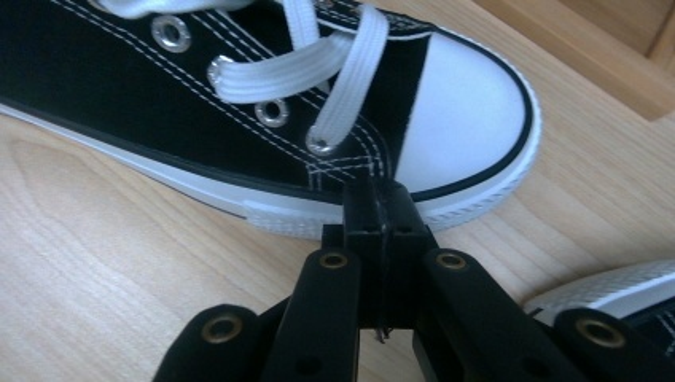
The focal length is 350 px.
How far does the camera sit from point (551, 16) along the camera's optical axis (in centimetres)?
17.5

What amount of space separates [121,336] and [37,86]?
0.277 ft

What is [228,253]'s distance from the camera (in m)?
0.13

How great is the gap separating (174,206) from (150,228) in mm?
12

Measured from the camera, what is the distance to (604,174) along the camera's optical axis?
0.16 m

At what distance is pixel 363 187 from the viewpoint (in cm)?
9.7

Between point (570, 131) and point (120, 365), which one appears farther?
point (570, 131)

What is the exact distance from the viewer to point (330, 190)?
10.1 centimetres

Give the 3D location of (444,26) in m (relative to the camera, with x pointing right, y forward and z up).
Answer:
(0.055, 0.174, 0.083)

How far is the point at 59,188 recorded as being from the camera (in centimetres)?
13.1

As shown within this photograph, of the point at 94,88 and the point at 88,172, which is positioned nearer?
the point at 94,88

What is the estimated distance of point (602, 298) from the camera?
0.322 feet

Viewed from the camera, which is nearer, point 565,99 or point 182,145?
point 182,145

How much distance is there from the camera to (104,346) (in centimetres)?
11.9

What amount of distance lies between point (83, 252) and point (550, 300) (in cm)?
16.7

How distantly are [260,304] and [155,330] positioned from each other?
3.7 centimetres

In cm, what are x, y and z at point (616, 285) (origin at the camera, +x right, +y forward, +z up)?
(9.6, 11.8, -3.3)
